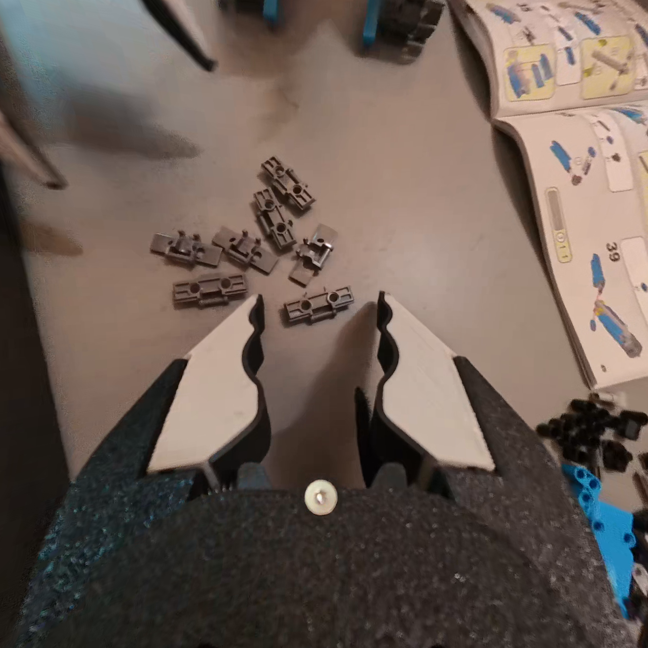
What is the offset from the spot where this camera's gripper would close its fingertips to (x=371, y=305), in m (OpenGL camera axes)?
(0.029, -0.005, -0.007)

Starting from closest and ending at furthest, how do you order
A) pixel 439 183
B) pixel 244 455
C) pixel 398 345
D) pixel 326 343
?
pixel 244 455 → pixel 398 345 → pixel 326 343 → pixel 439 183

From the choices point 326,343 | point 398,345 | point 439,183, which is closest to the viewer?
point 398,345

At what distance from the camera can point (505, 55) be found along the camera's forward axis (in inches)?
7.05

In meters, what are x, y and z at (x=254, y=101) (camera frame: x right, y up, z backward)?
(-0.045, 0.145, -0.177)

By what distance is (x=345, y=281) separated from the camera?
0.161 metres

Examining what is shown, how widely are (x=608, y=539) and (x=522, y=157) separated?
228 millimetres

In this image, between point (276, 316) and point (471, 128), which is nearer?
point (276, 316)

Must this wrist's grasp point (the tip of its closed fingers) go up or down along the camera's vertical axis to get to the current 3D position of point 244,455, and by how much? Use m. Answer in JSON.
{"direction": "down", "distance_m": 0.049}

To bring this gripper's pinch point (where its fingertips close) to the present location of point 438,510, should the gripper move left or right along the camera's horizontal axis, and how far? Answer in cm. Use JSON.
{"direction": "right", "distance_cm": 2.2}

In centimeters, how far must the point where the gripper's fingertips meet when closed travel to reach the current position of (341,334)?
2.4

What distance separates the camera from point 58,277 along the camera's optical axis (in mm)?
148

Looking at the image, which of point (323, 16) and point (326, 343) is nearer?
point (326, 343)

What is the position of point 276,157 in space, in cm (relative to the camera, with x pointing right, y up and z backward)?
(-3.0, 10.5, -17.2)

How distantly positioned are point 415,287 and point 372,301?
0.092 ft

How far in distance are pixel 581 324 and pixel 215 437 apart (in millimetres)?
207

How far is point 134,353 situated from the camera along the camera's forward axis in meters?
0.144

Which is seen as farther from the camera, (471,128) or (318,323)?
(471,128)

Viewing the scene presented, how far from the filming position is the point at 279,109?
0.178 meters

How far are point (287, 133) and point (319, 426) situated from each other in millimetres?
181

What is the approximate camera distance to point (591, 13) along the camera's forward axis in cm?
19.1

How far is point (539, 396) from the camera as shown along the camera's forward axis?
156 mm

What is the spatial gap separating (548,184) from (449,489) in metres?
0.202

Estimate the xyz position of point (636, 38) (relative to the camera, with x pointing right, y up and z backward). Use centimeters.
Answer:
(21.6, 19.7, -18.8)

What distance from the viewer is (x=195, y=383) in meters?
0.082

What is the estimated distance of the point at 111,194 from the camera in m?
0.159

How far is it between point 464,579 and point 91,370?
174mm
